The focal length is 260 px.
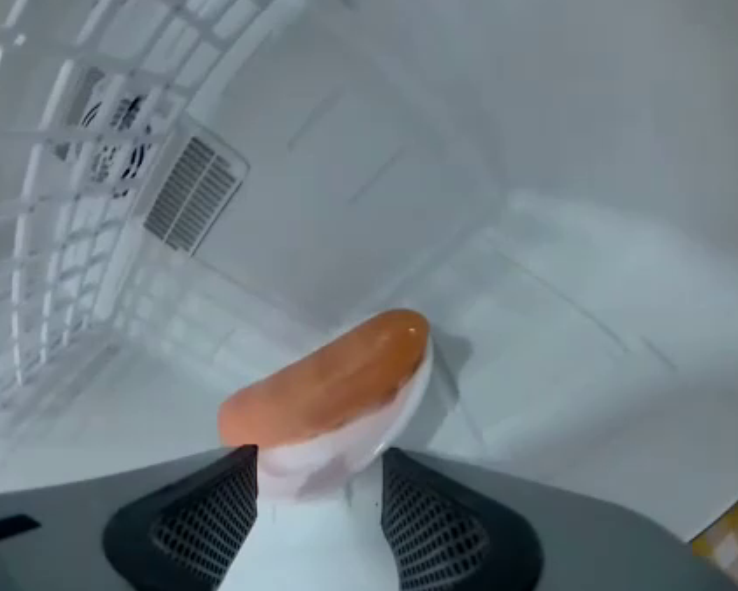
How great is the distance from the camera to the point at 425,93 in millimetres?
153

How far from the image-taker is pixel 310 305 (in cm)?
20.5

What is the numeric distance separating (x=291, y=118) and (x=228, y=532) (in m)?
0.216

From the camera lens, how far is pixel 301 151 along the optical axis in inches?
6.35

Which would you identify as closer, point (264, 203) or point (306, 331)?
point (264, 203)

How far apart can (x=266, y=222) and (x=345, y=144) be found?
7.5 centimetres

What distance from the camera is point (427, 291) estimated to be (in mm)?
200

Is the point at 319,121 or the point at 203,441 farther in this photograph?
the point at 203,441

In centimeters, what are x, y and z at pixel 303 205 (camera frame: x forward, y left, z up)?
(17.5, 4.3, 6.3)

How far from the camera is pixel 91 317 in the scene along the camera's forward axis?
0.172 metres

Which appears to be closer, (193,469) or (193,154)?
(193,469)

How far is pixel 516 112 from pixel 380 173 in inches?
3.56

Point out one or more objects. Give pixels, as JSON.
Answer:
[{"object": "wire shelf", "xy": [55, 182]}]

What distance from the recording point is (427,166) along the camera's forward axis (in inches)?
6.86

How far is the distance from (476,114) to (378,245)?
10.8 centimetres

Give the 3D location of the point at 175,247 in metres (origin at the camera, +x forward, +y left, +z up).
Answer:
(0.173, 0.149, 0.042)

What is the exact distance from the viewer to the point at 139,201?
15.0 cm

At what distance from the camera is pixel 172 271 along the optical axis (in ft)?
0.591
